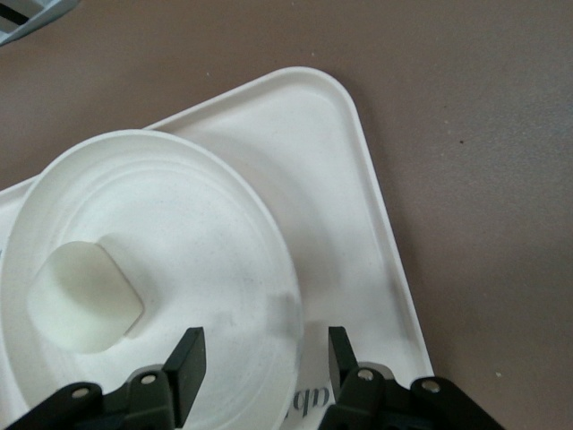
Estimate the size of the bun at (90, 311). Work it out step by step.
Real size ≈ 5.9 cm
Edge pixels: (46, 260), (117, 343)
Size in pixels = √((117 - 46)² + (343 - 260)²) = 109 px
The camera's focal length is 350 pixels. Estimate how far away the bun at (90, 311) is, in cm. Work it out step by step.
Depth = focal length × real size / size in pixels = 350 × 5.9 / 109 = 18.9 cm
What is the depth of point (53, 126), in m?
0.231
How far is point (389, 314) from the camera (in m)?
0.172
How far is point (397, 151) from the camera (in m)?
0.175
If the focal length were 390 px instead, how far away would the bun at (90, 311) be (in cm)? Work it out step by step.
Depth = focal length × real size / size in pixels = 390 × 5.9 / 109 = 21.1 cm
